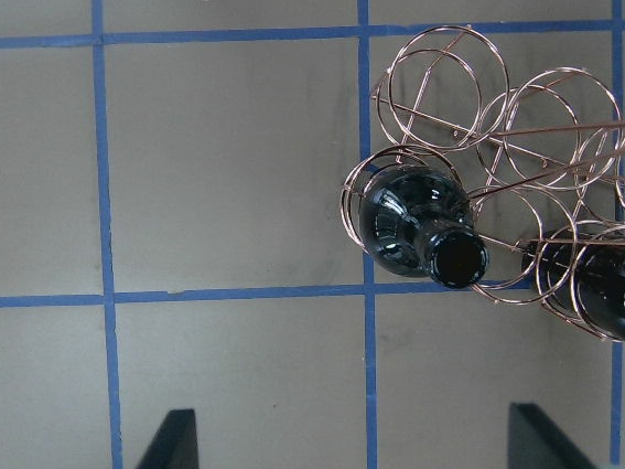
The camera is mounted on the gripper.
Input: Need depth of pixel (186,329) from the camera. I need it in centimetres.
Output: 48.6 centimetres
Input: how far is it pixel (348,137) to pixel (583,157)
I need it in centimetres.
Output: 22.2 centimetres
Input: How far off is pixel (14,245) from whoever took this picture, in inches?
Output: 18.8 inches
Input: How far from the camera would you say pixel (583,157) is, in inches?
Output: 18.9 inches
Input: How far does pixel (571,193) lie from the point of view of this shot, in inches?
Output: 19.0 inches
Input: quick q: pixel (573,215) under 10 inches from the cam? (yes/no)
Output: No
